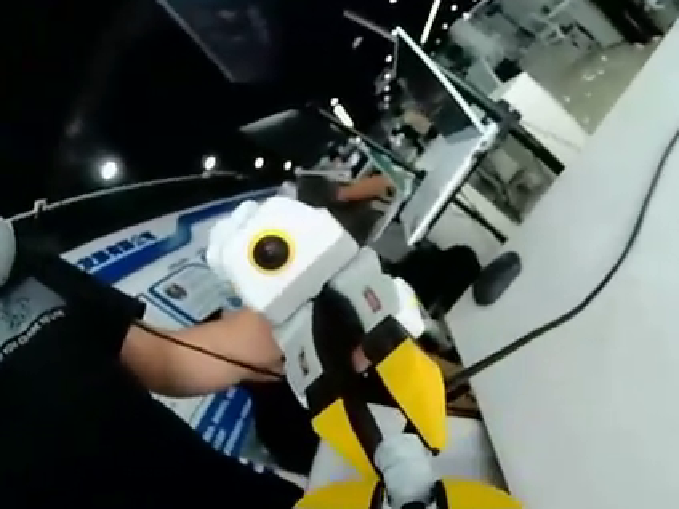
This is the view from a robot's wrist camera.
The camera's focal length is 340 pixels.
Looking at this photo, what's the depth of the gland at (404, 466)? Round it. 0.10 m
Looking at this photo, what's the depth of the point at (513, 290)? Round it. 0.44 m
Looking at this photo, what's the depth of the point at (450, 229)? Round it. 1.78 m
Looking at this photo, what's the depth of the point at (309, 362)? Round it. 0.18 m
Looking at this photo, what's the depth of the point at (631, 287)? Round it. 0.24 m
